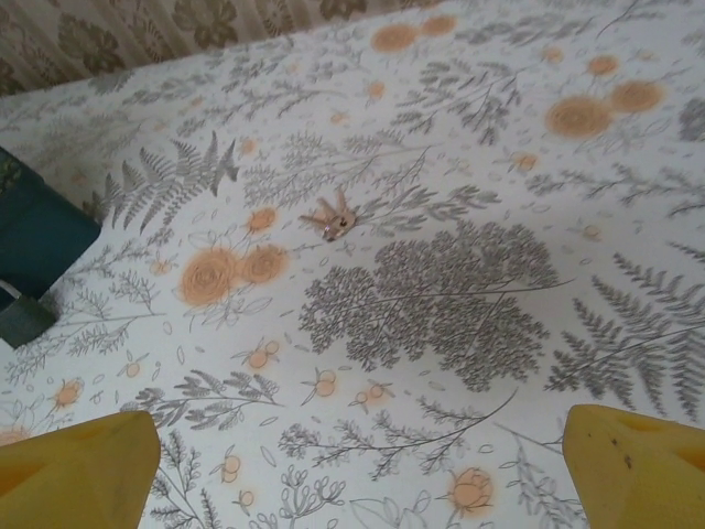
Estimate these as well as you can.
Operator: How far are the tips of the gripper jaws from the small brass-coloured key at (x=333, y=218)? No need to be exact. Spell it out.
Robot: twenty-two centimetres
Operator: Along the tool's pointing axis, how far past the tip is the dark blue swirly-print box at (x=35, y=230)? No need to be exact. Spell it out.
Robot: twenty-two centimetres
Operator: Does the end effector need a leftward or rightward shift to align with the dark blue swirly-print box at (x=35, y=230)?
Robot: left
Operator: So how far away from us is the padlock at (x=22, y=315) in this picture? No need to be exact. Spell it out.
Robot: thirty centimetres
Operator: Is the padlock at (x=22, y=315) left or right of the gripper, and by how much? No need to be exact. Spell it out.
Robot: left: twenty-three centimetres
